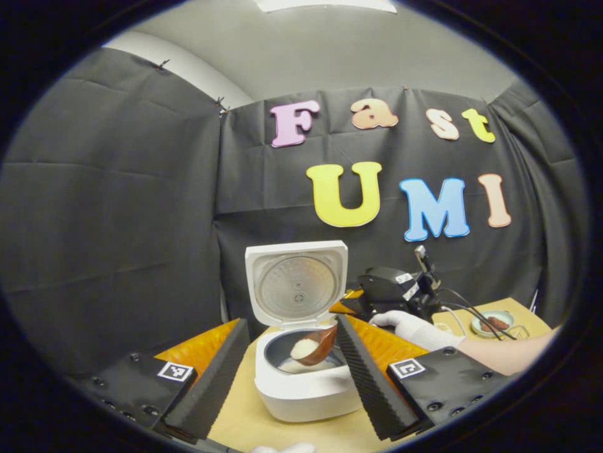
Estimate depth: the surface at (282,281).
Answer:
about 494 millimetres
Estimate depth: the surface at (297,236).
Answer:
about 955 millimetres
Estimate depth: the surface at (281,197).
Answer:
about 985 millimetres
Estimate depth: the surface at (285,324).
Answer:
about 530 millimetres
